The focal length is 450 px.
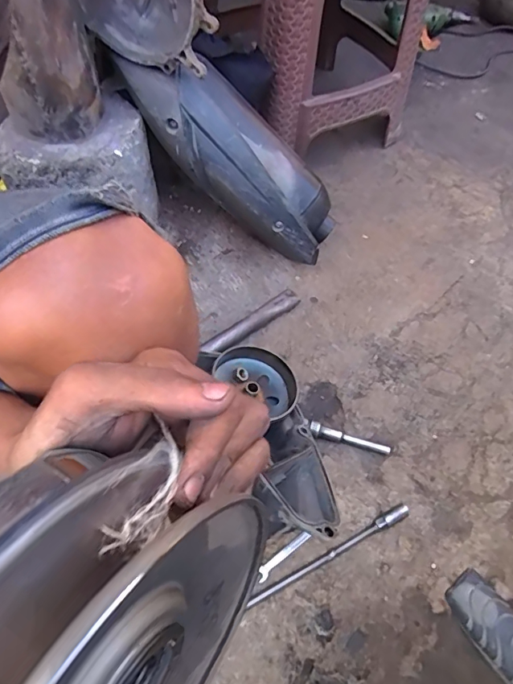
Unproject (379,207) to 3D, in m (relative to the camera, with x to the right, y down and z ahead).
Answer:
(0.236, -0.259, 0.868)

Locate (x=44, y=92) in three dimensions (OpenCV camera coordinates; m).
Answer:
(-0.255, -0.301, 0.544)

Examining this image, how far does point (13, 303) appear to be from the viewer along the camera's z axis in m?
0.191

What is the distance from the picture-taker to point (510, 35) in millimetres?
1252

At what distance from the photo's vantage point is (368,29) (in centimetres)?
97.2

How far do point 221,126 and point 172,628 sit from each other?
0.618 metres

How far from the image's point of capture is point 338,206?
0.863 metres

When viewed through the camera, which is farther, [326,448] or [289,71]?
[289,71]

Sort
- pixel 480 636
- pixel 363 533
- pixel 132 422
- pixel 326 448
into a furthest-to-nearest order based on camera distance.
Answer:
pixel 326 448 → pixel 363 533 → pixel 480 636 → pixel 132 422

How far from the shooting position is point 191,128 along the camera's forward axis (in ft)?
2.047

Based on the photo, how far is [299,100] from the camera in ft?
2.563

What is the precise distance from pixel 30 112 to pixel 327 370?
51.9cm

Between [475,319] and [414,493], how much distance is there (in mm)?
308

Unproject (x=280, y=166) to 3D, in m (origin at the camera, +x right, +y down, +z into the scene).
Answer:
(0.036, -0.266, 0.683)

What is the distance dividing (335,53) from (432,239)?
1.901 feet

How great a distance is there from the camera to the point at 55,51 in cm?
51.9

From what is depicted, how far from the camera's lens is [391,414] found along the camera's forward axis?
0.647 meters

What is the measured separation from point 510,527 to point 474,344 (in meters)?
0.267

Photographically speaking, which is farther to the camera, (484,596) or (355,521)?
(355,521)

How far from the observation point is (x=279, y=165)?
2.239 ft

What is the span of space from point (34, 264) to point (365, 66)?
106.9 centimetres

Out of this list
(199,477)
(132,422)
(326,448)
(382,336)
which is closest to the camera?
(199,477)
